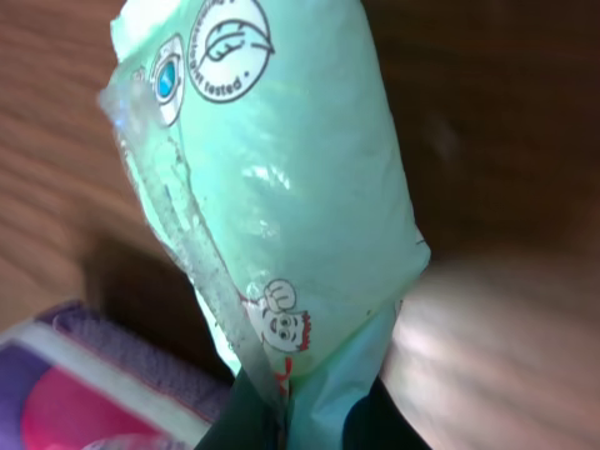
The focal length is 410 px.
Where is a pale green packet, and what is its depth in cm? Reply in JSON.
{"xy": [268, 150], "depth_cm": 6.6}
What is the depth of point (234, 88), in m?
0.065
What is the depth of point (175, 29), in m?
0.072
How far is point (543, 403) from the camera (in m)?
0.101
